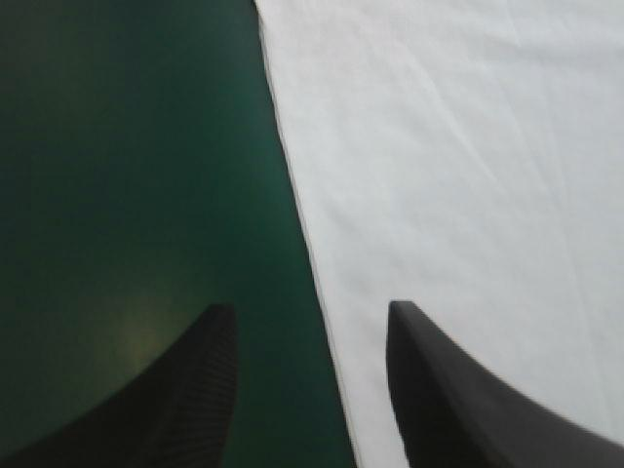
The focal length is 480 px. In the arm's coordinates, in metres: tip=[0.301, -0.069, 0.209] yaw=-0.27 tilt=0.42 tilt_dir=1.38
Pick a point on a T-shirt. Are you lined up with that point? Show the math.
T-shirt: pixel (467, 175)
Spot straight below the gripper: (320, 286)
Offset right in the image ≈ 0.078 m
Offset up in the image ≈ 0.054 m
Image right, in the arm's axes = (cos(yaw), sin(yaw)) = (cos(-0.27), sin(-0.27)) = (0.964, -0.267)
Image up, in the arm's axes = (-sin(yaw), cos(yaw)) = (0.267, 0.964)
Move = offset right · image right + offset up · image up = 0.078 · (0.964, -0.267) + 0.054 · (0.267, 0.964) = (0.090, 0.031) m
Goal = tip + move = (0.301, -0.069) + (0.090, 0.031) = (0.391, -0.038) m
Length of the move = √(0.090² + 0.031²) = 0.095 m
Lined up (within 0.02 m)? 0.095 ≥ 0.02, so no
